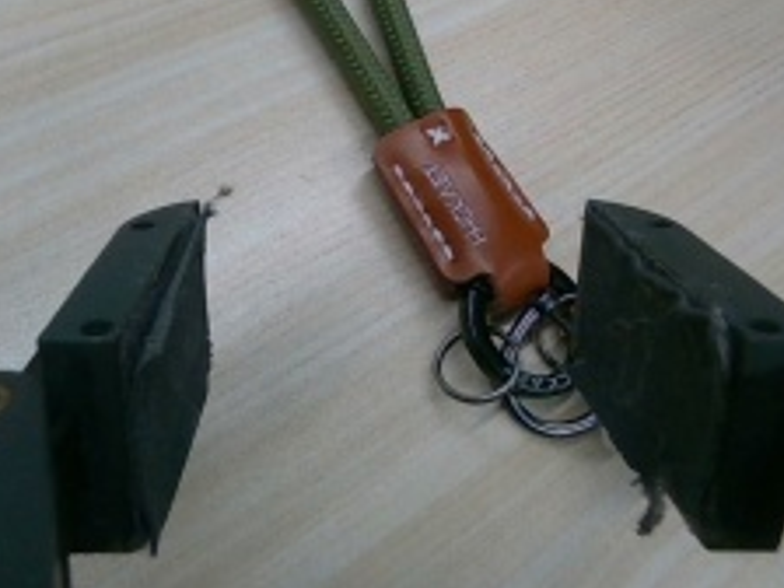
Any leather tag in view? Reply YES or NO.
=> YES
